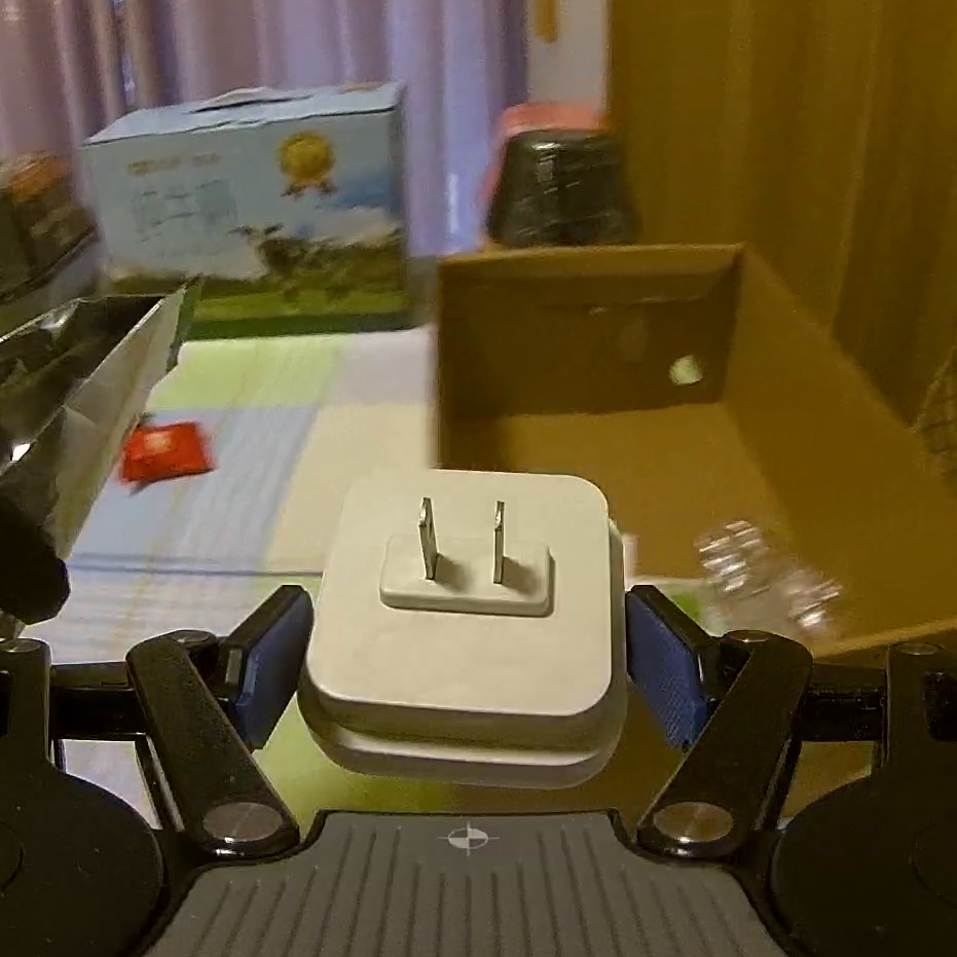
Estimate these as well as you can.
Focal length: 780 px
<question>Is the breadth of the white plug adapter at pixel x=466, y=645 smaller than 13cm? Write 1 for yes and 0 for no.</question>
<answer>1</answer>
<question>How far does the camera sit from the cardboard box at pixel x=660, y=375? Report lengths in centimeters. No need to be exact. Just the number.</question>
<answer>55</answer>
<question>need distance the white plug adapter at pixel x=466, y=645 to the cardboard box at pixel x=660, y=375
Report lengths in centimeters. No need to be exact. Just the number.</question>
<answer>46</answer>
